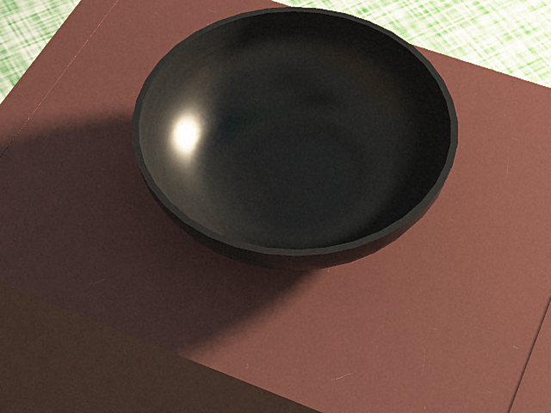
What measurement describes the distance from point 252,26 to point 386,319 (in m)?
0.150

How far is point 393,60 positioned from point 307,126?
5.0 centimetres

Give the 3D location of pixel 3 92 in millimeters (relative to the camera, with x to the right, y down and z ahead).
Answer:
(-260, -109, 1162)

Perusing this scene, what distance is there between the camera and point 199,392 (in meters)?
0.517

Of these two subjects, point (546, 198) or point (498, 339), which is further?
point (546, 198)

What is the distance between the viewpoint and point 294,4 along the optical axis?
1.232m

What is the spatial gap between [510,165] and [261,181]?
0.115m

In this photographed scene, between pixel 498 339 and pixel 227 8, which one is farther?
pixel 227 8

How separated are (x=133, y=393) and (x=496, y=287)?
16.8 cm

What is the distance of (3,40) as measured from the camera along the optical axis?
1.202 metres

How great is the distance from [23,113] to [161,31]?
8.2cm

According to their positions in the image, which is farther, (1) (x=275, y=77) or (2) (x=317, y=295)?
(1) (x=275, y=77)

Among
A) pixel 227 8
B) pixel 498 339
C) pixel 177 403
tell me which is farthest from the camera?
pixel 227 8

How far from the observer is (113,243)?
531 millimetres

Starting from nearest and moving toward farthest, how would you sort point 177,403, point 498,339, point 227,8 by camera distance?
1. point 498,339
2. point 177,403
3. point 227,8

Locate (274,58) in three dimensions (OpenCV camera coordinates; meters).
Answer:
(-0.001, -0.069, 0.567)

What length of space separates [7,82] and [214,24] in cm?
66.2

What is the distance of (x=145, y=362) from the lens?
1.695ft

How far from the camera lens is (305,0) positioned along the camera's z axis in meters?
1.236

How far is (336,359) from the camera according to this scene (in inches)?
19.53

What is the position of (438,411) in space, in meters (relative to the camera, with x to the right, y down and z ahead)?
(0.065, 0.081, 0.482)

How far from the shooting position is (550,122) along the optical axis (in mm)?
572

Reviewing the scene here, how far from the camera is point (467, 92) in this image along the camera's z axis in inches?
22.95
